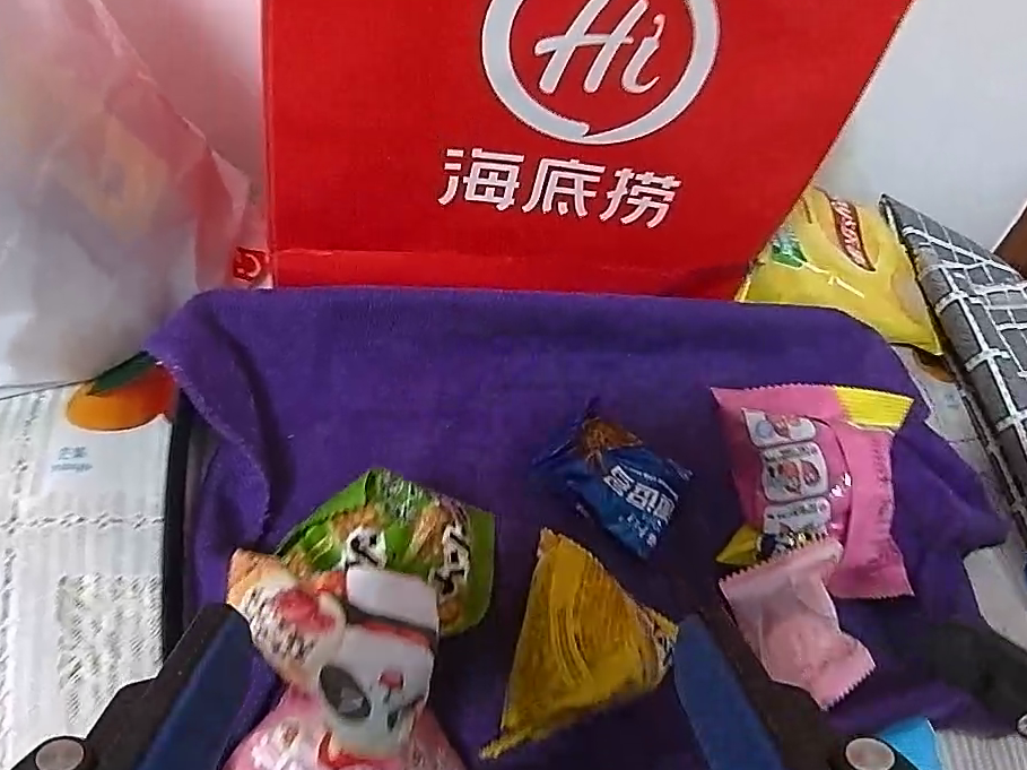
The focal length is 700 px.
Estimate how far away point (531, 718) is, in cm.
21.0
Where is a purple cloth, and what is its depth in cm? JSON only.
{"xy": [432, 373], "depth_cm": 29.7}
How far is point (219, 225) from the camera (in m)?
0.291
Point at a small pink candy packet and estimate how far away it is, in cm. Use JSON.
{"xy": [799, 633], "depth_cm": 23.5}
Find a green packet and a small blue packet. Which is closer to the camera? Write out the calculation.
Green packet: at (409, 543), depth ≈ 21.0 cm
Small blue packet: at (618, 498), depth ≈ 26.9 cm
Comparison: 21.0 < 26.9
Answer: green packet
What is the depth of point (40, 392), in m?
0.266
